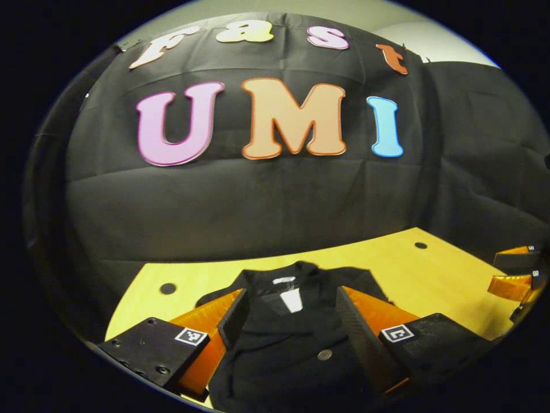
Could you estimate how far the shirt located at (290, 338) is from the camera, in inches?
9.1in or so.
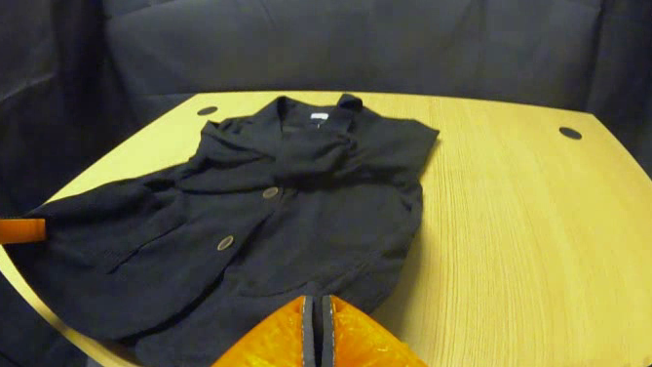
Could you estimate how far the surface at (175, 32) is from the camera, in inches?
32.4in or so.
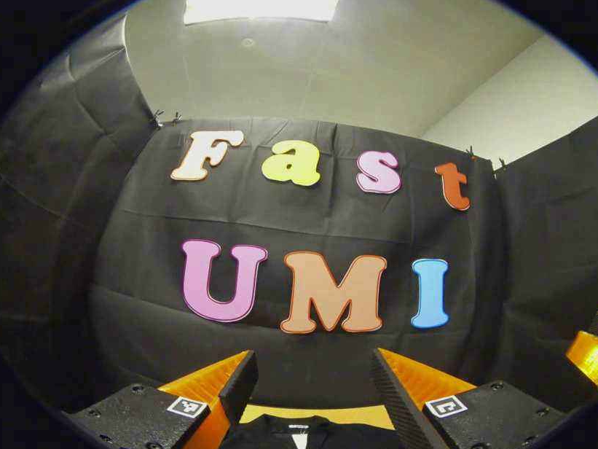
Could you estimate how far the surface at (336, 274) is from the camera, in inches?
26.9in or so.
